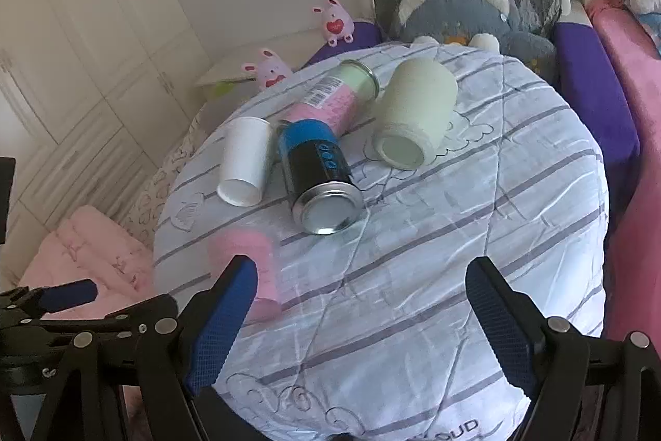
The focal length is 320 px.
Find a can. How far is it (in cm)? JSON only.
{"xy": [324, 197], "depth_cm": 26.3}
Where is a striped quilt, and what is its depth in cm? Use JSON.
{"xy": [379, 352], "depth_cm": 20.3}
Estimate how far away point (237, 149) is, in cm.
34.2
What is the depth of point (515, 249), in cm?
22.6
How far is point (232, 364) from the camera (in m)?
0.227
